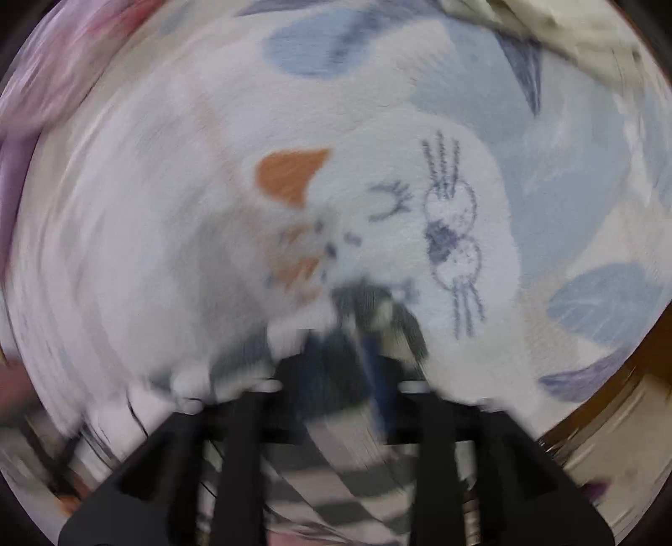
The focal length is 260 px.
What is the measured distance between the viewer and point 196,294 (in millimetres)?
143

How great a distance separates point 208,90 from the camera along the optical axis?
12.1cm

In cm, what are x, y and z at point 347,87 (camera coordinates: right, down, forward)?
(0.5, -10.4, 11.9)

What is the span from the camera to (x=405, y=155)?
129 mm

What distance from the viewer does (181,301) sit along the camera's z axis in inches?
5.65

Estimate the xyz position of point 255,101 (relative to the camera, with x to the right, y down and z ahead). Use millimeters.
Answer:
(-48, -99, 122)

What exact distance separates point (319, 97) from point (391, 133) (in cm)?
4.5

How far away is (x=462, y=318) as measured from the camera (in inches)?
5.63

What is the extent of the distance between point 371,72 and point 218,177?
0.108 metres

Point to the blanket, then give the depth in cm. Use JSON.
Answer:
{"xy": [126, 252], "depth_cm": 13.6}

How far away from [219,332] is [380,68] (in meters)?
0.187

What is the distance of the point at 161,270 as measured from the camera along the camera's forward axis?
13.8cm

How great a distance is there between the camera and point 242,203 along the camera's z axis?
0.447 ft

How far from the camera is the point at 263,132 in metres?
0.127

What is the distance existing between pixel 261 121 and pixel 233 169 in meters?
0.032
